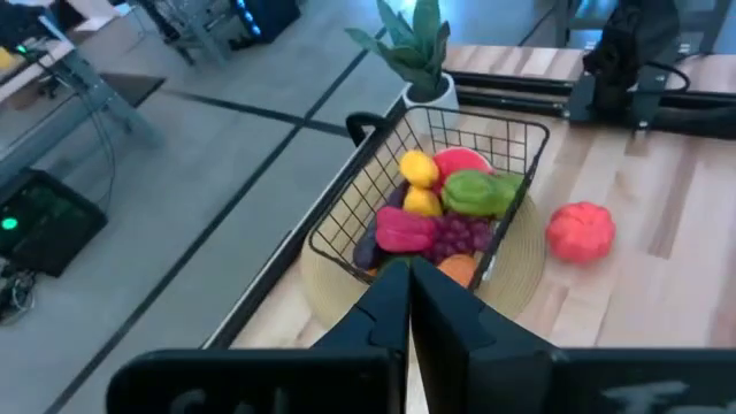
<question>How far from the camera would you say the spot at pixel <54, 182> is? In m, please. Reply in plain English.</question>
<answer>Looks like 2.20 meters.</answer>
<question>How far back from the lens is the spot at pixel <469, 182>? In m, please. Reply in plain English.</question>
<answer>That's 0.48 meters.</answer>
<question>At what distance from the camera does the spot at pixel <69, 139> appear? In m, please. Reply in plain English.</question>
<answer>About 2.70 meters.</answer>
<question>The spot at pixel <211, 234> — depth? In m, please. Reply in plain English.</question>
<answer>About 2.06 meters from the camera.</answer>
